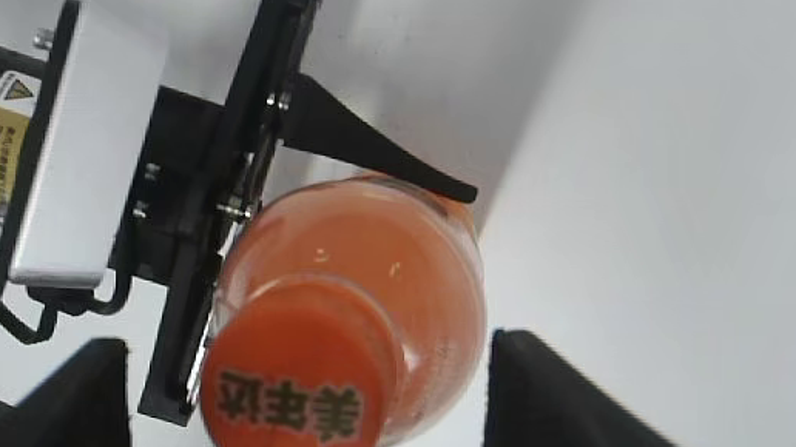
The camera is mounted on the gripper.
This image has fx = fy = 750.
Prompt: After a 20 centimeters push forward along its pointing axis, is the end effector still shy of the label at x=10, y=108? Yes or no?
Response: No.

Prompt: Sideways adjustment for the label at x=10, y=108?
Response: Left: 9.2 centimeters.

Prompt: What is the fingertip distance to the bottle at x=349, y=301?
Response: 1.7 centimeters.

